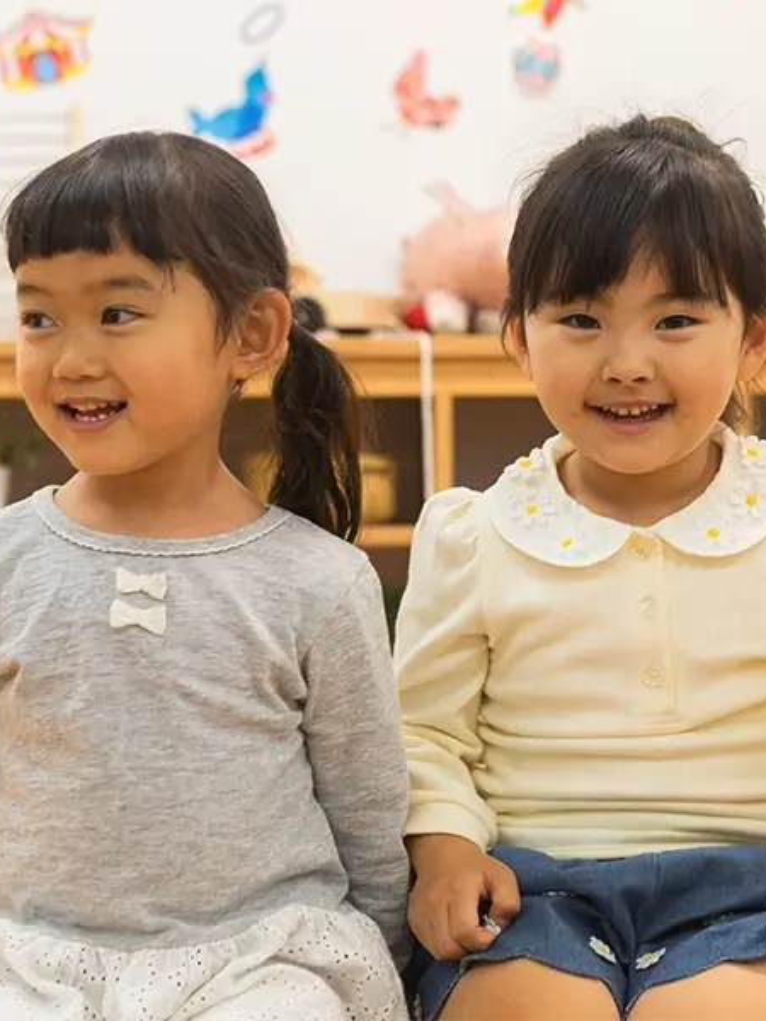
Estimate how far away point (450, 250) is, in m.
2.76
